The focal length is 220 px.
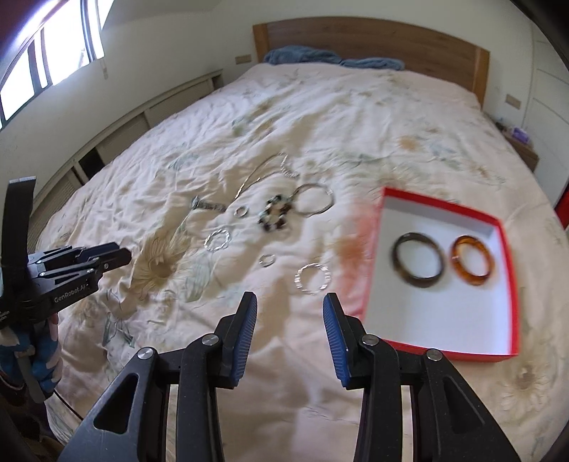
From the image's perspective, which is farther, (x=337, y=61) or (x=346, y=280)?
(x=337, y=61)

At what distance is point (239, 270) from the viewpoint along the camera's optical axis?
0.273 m

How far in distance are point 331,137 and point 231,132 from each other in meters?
0.264

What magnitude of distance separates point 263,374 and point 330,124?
1.792 ft

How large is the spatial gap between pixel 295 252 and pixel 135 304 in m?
0.244

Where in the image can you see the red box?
(512,284)

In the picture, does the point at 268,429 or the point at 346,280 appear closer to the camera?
the point at 268,429

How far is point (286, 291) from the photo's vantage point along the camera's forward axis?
0.812 feet

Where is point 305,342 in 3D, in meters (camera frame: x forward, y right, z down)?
(0.210, 0.017, 0.103)

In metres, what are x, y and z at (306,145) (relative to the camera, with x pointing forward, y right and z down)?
(0.444, 0.037, -0.210)

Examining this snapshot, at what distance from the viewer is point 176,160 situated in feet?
1.462

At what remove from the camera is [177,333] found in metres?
0.223

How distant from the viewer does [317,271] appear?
10.19 inches

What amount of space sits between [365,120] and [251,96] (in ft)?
1.862

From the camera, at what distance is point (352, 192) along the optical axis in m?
0.320

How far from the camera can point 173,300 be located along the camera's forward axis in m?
0.251

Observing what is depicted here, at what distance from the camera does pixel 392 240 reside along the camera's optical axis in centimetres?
26.7

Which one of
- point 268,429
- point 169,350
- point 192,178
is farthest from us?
point 192,178
